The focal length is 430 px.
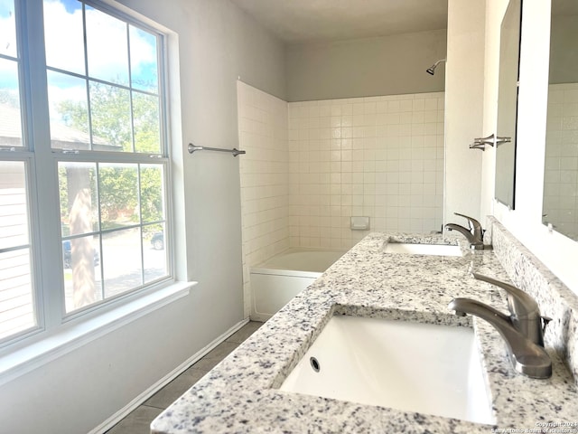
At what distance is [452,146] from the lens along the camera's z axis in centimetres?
284

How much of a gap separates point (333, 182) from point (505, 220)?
281 centimetres

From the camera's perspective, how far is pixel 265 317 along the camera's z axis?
3.72 metres

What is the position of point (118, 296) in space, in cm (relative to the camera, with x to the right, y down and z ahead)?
(-92, 43, 230)

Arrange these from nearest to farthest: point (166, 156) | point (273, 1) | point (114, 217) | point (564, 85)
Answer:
point (564, 85), point (114, 217), point (166, 156), point (273, 1)

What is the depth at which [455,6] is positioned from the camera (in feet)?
8.98

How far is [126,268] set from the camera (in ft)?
7.76

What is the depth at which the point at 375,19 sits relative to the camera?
3662 mm

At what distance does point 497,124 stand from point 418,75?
2.29 meters

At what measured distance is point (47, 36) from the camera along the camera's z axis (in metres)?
1.89

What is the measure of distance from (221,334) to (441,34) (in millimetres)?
3278

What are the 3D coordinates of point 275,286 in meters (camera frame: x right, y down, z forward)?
(-0.12, 0.59, 3.66)

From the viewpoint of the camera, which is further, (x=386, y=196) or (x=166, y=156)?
(x=386, y=196)

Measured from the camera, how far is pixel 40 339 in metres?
1.84

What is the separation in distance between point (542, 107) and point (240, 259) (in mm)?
2762

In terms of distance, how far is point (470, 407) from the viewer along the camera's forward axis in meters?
0.91

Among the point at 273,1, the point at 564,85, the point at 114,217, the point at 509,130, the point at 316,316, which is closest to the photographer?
the point at 564,85

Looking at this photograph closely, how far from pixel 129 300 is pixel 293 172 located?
2.59 meters

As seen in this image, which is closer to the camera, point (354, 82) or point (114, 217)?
point (114, 217)

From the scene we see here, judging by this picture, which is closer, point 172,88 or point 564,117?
point 564,117

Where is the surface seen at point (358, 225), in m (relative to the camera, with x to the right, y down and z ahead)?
(0.71, 0.09, 4.36)

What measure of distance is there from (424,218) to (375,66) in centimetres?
156

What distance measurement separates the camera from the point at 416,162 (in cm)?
415
